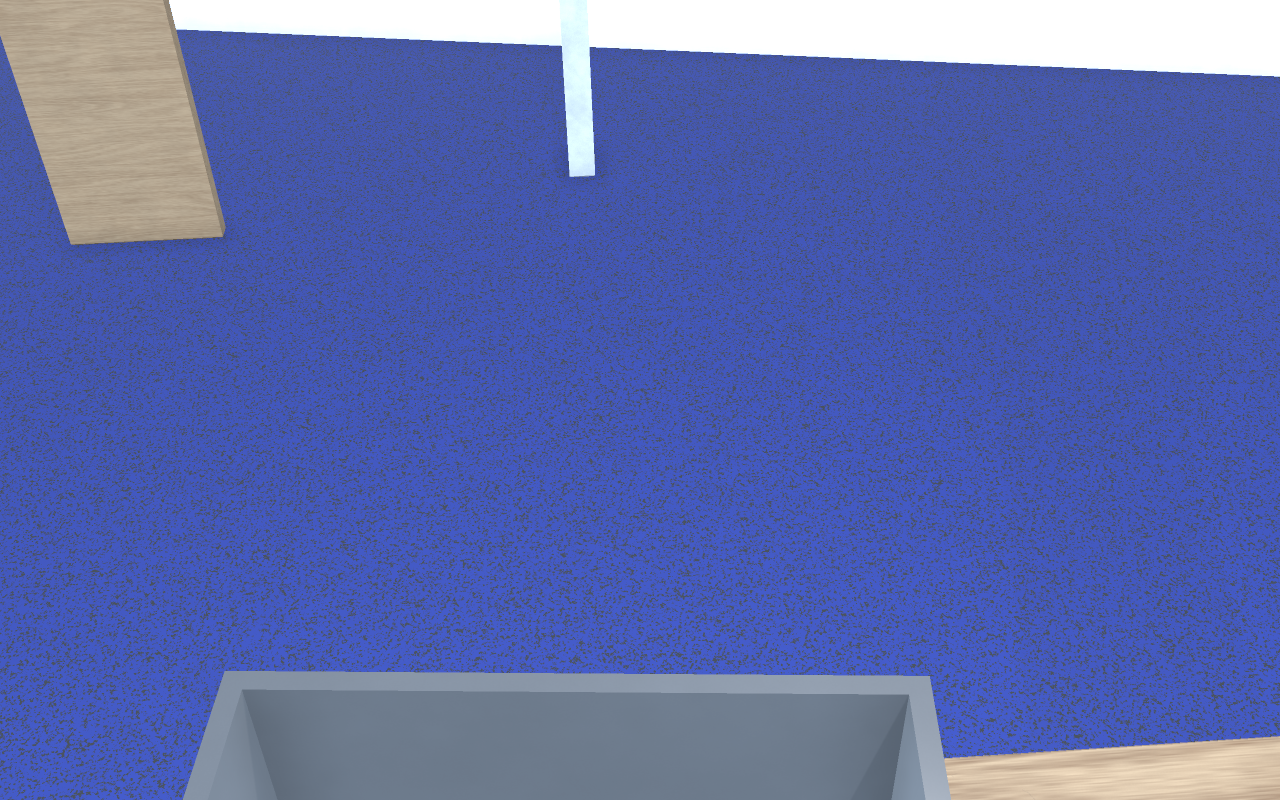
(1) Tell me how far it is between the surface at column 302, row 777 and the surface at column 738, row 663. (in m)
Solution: approx 1.17 m
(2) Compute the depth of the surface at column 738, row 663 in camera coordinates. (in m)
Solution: 1.74 m.
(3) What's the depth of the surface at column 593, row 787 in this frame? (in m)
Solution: It's about 0.62 m away.
